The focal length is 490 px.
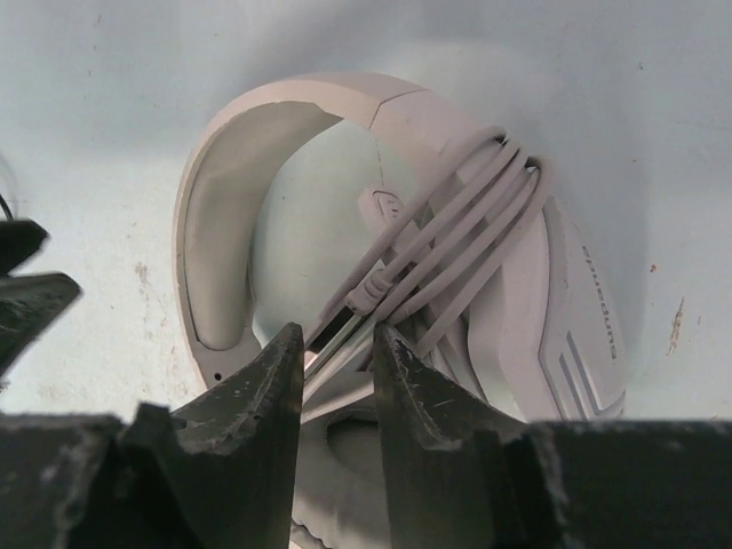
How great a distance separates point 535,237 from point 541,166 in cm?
2.2

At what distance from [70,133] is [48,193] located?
0.047 m

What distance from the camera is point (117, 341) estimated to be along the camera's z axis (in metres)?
0.318

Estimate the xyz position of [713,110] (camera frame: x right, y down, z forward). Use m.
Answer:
(0.126, -0.059, 0.184)

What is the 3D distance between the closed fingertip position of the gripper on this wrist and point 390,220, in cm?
3.8

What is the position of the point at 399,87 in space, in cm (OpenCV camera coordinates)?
(1.1, -6.1, 16.1)

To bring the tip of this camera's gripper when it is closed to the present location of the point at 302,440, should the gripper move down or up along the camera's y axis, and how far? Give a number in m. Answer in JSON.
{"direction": "down", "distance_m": 0.041}

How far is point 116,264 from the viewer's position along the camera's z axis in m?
0.308

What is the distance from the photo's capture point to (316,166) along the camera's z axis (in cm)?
24.5

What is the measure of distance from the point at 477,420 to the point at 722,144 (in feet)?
0.556

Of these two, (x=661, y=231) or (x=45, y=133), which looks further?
(x=45, y=133)

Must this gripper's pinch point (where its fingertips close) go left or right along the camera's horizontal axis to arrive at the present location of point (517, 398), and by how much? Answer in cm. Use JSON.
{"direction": "right", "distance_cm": 5.0}

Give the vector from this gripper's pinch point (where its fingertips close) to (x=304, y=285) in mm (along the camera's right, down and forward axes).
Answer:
(-24, -12, 109)

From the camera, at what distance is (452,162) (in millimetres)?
142

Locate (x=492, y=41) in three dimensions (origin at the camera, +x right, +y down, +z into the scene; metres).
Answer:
(0.052, -0.097, 0.207)

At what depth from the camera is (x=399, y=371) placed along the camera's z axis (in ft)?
0.336

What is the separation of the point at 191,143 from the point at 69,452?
0.265 meters

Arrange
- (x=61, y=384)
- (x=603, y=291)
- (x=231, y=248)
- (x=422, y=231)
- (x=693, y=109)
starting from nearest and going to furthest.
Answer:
1. (x=422, y=231)
2. (x=603, y=291)
3. (x=693, y=109)
4. (x=231, y=248)
5. (x=61, y=384)

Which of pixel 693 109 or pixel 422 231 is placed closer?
pixel 422 231

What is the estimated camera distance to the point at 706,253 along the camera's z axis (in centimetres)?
19.2

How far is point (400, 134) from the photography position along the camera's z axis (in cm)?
14.8

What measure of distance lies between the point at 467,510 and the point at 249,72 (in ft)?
0.811

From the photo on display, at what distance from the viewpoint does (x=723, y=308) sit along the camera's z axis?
19.2cm

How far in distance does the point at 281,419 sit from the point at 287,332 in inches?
1.52

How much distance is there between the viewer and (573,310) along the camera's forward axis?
0.149 meters

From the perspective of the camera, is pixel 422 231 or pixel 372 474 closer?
pixel 422 231

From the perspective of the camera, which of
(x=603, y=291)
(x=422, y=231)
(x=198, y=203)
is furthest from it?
(x=198, y=203)
